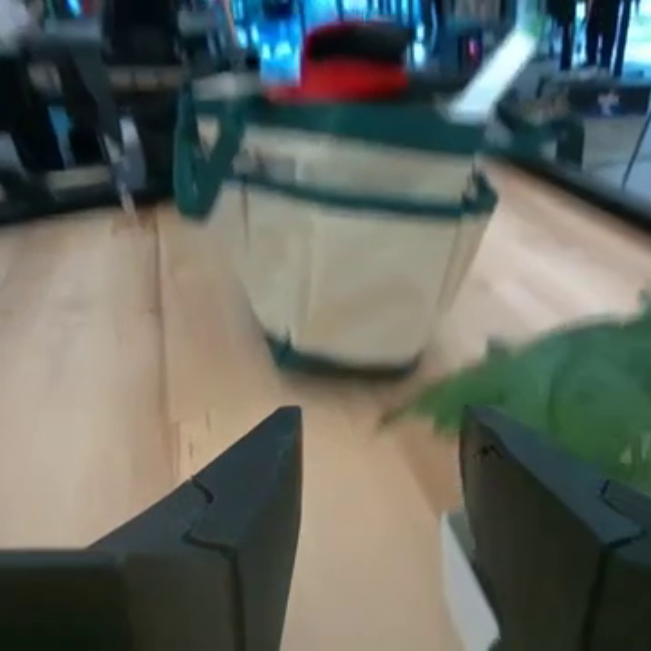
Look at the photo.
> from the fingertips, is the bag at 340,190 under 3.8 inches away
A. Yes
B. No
B
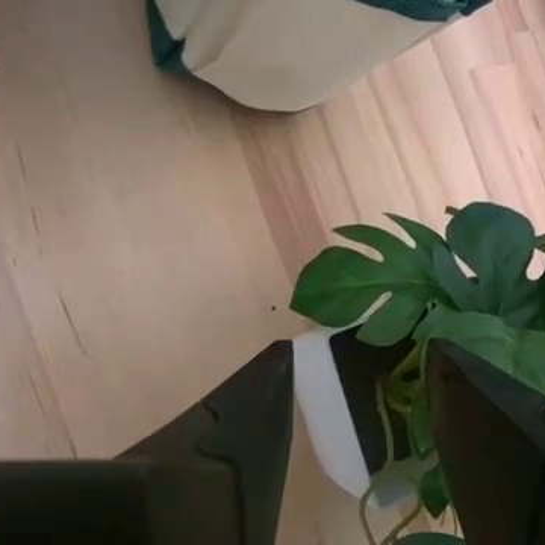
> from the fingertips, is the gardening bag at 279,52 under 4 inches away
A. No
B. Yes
A
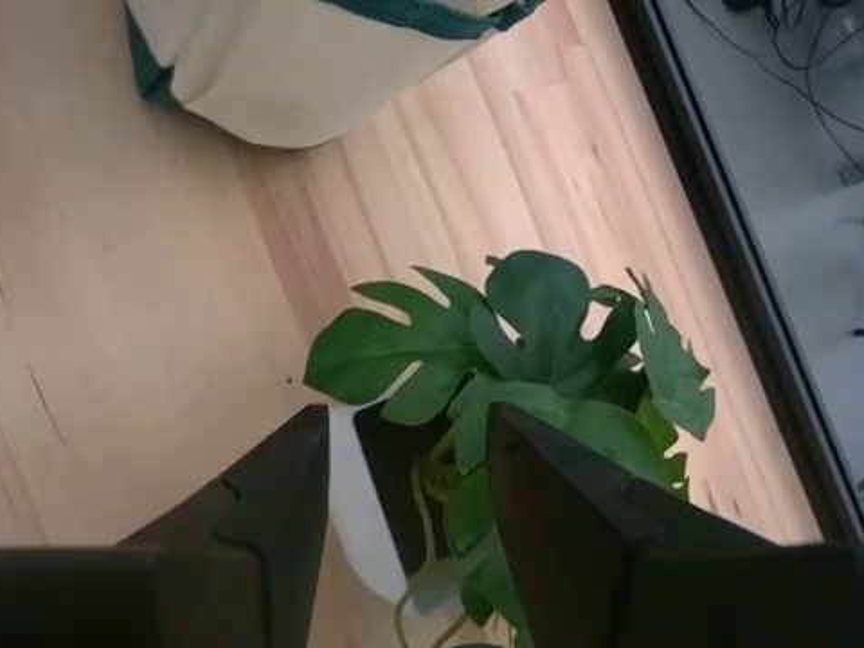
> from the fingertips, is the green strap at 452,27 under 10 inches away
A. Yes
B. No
A
